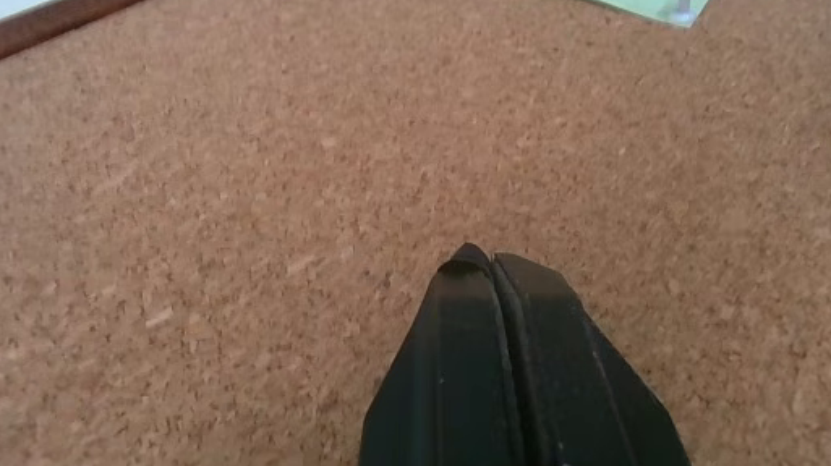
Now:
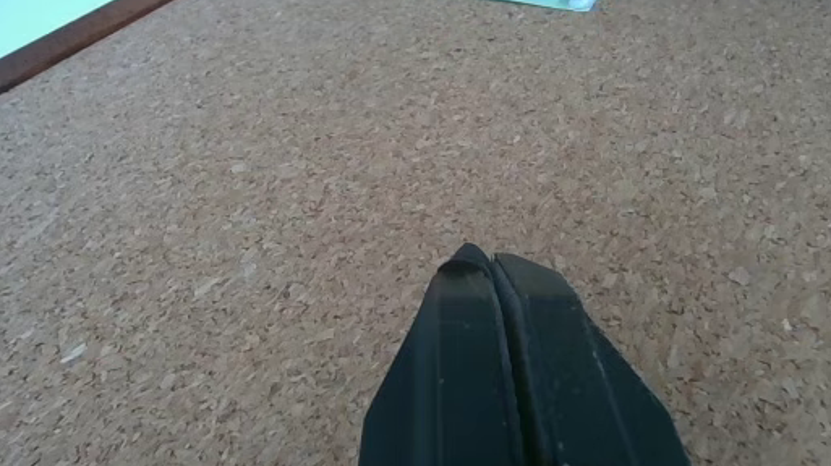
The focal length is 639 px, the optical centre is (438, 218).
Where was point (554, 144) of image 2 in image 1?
[662, 162]
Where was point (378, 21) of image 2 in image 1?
[470, 8]
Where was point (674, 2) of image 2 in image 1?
[778, 30]
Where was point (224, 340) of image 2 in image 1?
[321, 323]
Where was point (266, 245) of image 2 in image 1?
[362, 227]
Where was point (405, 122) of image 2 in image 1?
[504, 117]
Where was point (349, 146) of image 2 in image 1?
[445, 134]
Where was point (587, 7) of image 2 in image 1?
[688, 23]
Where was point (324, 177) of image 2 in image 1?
[421, 163]
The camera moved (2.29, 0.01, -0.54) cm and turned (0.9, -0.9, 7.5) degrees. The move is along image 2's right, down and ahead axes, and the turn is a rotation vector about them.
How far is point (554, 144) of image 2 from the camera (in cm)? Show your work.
In image 1: (662, 162)
Lens distortion: small
With the camera's turn undone = (662, 162) rotated by (-0.9, 0.9, -7.5) degrees = (664, 142)
Shift in x = 664 - 554 = 110 px
Pixels from centre = 664 - 438 = 226 px
Depth = (focal length * move right - pixels from centre * move ahead) / shift = (639 * 2.29 - 226 * (-0.54)) / 110 = (1463.31 - (-122.04)) / 110 = 1585.35 / 110 = 14.4 cm
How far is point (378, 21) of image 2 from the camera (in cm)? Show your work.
In image 1: (470, 8)
Lens distortion: small
With the camera's turn undone = (470, 8) rotated by (-0.9, 0.9, -7.5) degrees = (453, 16)
Shift in x = 453 - 378 = 75 px
Pixels from centre = 453 - 438 = 15 px
Depth = (focal length * move right - pixels from centre * move ahead) / shift = (639 * 2.29 - 15 * (-0.54)) / 75 = (1463.31 - (-8.1)) / 75 = 1471.41 / 75 = 19.6 cm
